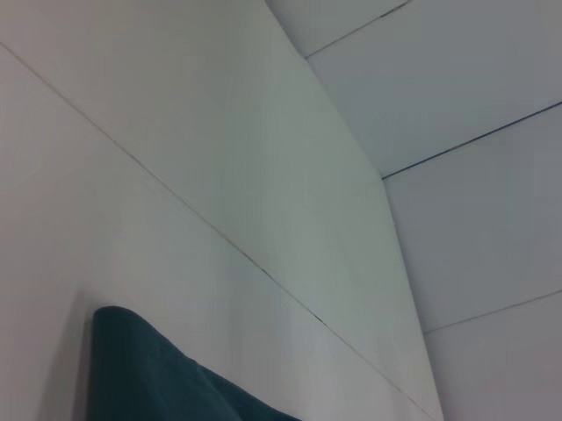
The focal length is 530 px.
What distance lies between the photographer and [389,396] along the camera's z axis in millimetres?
683

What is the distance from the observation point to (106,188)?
1.110 feet

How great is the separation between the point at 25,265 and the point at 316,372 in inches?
12.75

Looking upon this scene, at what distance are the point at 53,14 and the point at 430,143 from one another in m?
0.948

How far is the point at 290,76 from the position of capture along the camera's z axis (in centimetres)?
86.3

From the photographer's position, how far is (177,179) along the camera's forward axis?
420 millimetres

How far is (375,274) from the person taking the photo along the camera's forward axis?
865 mm

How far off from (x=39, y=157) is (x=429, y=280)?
90.9 centimetres

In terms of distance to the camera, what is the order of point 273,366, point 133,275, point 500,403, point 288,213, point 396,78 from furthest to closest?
point 396,78
point 500,403
point 288,213
point 273,366
point 133,275

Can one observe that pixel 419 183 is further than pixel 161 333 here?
Yes

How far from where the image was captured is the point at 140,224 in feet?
1.162

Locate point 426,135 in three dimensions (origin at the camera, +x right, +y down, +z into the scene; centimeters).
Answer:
(32.4, -16.9, 115.4)

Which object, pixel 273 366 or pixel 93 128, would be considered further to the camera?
pixel 273 366

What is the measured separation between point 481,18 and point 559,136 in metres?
0.305

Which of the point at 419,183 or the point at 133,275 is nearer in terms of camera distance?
the point at 133,275

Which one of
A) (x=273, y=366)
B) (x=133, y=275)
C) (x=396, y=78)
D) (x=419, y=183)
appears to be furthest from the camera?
(x=419, y=183)

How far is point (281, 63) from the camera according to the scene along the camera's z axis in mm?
844

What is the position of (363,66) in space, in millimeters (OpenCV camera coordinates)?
(167, -281, 1017)

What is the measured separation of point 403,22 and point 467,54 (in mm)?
148

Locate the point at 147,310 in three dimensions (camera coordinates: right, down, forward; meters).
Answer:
(-0.078, 0.059, 0.327)

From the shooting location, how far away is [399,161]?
121.4 centimetres

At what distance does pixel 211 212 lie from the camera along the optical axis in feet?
1.470

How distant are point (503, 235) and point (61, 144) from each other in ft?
3.023
